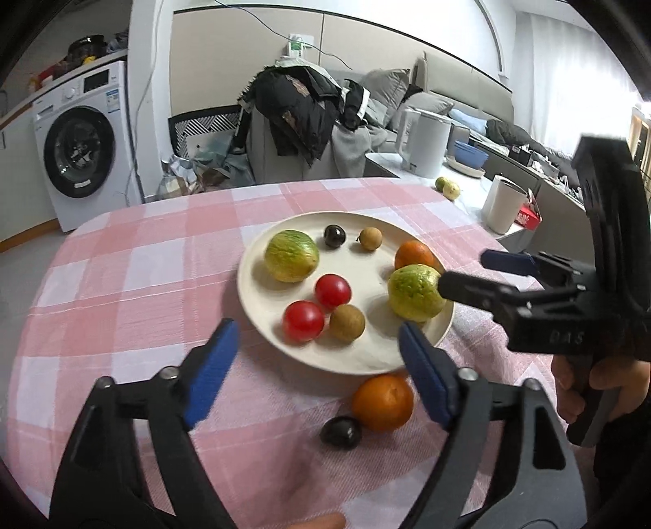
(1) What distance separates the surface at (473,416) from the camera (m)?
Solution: Approx. 0.048m
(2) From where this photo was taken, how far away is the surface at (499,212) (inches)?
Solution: Approx. 20.5in
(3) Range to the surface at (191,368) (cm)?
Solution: Approx. 7.2cm
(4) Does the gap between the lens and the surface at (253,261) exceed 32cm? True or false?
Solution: False
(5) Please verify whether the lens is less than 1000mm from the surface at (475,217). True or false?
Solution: True
